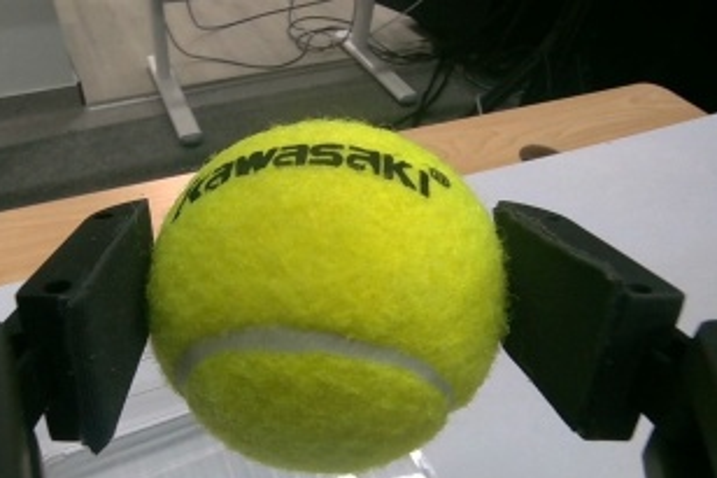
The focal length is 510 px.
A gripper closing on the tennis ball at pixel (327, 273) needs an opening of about 0.067 meters.
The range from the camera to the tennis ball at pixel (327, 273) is 0.079 meters.
